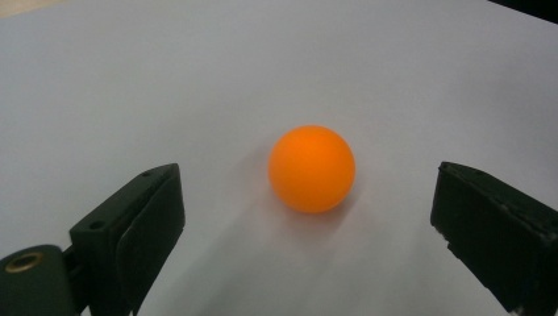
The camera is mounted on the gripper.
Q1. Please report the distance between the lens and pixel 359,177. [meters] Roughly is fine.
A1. 0.16 m.

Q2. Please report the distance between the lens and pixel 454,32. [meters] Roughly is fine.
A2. 0.26 m.

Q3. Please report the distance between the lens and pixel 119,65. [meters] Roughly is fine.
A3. 0.19 m.

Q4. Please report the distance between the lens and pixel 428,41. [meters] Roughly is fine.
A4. 0.25 m.

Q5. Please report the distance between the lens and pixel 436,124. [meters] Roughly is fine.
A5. 0.19 m.

